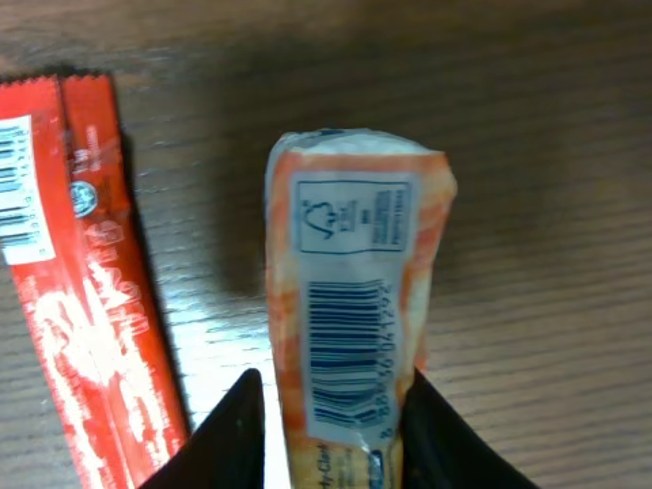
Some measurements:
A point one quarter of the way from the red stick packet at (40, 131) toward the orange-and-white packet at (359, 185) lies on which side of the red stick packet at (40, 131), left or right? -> Right.
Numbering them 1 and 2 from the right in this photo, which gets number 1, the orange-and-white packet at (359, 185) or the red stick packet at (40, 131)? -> The orange-and-white packet.
